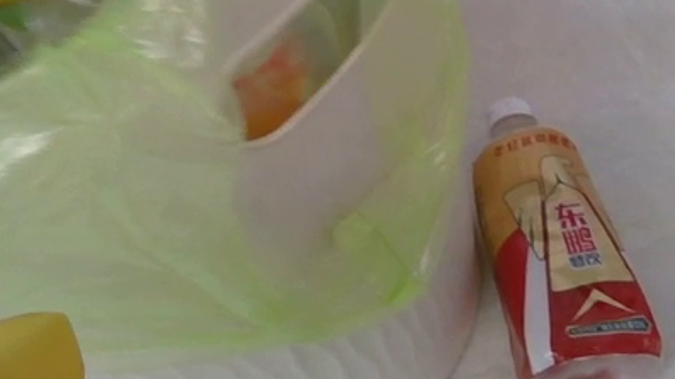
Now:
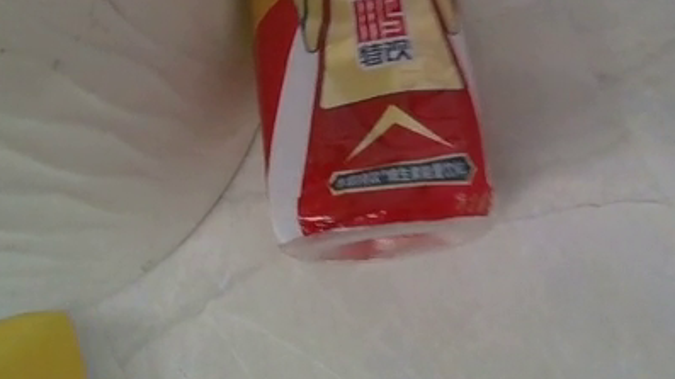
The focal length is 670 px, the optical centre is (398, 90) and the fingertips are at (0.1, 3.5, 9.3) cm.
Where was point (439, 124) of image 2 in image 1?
[624, 300]
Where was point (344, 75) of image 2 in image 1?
[563, 272]
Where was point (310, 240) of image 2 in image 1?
[554, 372]
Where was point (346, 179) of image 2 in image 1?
[575, 329]
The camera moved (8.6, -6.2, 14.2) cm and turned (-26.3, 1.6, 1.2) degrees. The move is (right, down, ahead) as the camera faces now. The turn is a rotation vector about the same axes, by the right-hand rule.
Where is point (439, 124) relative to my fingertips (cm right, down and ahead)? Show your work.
Same point in image 1: (624, 300)
Lens distortion: small
Without the rotation = (624, 300) rotated by (26.3, -1.6, -1.2) degrees = (597, -20)
Parallax in x = 597 - 439 = 158 px
Pixels from centre = 597 - 398 = 199 px
Depth = (focal length * move right - pixels from centre * move ahead) / parallax = (670 * 8.6 - 199 * 14.2) / 158 = (5762 - 2825.8) / 158 = 2936.2 / 158 = 18.6 cm
Right of the camera = (x - centre x) * depth / focal length = (439 - 398) * 18.6 / 670 = 1.1 cm
Down from the camera = (y - centre y) * depth / focal length = (124 - 90) * 18.6 / 670 = 0.9 cm
Offset = (right, down, depth) - fingertips = (1.1, 0.9, 18.6) - (0.1, 3.5, 9.3) = (1.0, -2.6, 9.3) cm
If I closed now, would that point be between the fingertips? no
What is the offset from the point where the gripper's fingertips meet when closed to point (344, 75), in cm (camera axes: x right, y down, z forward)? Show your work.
Same point in image 1: (563, 272)
Lens distortion: small
Without the rotation = (563, 272) rotated by (26.3, -1.6, -1.2) degrees = (541, -45)
Parallax in x = 541 - 344 = 197 px
Pixels from centre = 541 - 398 = 143 px
Depth = (focal length * move right - pixels from centre * move ahead) / parallax = (670 * 8.6 - 143 * 14.2) / 197 = (5762 - 2030.6) / 197 = 3731.4 / 197 = 18.9 cm
Right of the camera = (x - centre x) * depth / focal length = (344 - 398) * 18.9 / 670 = -1.5 cm
Down from the camera = (y - centre y) * depth / focal length = (75 - 90) * 18.9 / 670 = -0.4 cm
Offset = (right, down, depth) - fingertips = (-1.5, -0.4, 18.9) - (0.1, 3.5, 9.3) = (-1.6, -3.9, 9.6) cm
If I closed now, would that point be between the fingertips? no
